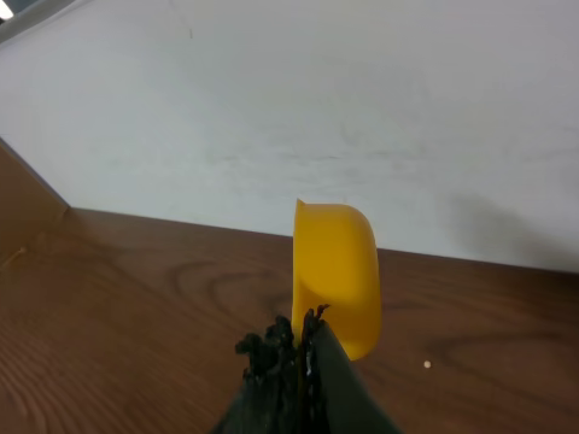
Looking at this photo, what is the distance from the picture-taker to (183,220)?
683mm

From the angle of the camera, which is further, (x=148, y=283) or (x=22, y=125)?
(x=22, y=125)

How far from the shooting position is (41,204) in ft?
2.984

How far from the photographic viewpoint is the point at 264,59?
1.147 ft

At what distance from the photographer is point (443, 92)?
298 mm

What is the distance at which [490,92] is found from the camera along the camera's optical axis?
282mm

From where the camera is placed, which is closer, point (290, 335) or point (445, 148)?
point (290, 335)

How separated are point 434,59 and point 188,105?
0.275 metres

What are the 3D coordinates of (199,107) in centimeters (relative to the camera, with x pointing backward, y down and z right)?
(-44.0, -12.3, -10.1)

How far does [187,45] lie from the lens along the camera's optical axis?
14.98 inches

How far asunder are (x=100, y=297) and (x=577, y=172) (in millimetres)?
650

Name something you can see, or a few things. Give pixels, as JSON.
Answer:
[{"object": "bright yellow scoop", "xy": [335, 283]}]

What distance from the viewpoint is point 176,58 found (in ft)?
1.310

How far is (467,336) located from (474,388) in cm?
4.8

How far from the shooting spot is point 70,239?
0.832 metres

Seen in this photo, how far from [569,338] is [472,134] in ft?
0.624

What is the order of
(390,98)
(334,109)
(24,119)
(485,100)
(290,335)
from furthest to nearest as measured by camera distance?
(24,119), (334,109), (390,98), (485,100), (290,335)

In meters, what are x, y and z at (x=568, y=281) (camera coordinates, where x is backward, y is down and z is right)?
(-0.361, 0.060, 0.258)
